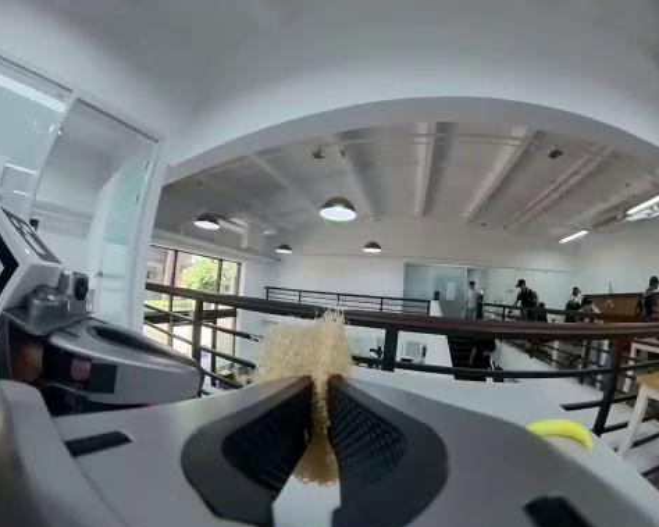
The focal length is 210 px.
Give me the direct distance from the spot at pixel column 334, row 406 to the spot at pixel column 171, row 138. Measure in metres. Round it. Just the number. 2.5
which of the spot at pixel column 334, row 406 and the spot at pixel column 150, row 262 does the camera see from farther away spot at pixel column 150, row 262
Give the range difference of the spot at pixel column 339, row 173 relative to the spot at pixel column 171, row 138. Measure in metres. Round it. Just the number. 2.7
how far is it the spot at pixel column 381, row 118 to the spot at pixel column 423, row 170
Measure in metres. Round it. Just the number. 3.3
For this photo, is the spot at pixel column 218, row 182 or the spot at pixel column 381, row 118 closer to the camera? spot at pixel column 381, row 118
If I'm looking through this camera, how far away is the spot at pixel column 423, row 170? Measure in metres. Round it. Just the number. 3.9
